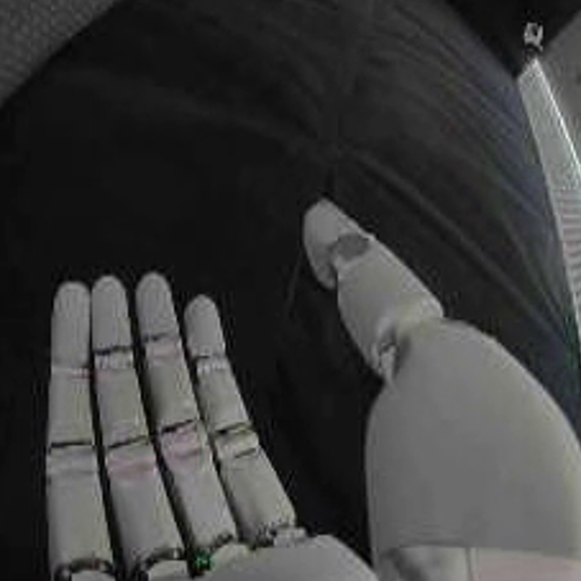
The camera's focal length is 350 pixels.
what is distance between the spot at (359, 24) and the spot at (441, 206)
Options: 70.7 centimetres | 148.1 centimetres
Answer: 70.7 centimetres
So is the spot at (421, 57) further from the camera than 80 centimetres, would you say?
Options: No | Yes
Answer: Yes
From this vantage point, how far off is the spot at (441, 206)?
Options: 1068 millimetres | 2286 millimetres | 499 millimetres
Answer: 1068 millimetres
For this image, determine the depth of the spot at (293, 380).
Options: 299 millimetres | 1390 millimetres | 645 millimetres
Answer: 645 millimetres
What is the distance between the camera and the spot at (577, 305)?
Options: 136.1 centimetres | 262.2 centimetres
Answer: 136.1 centimetres
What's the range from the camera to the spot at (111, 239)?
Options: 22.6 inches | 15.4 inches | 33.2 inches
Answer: 22.6 inches
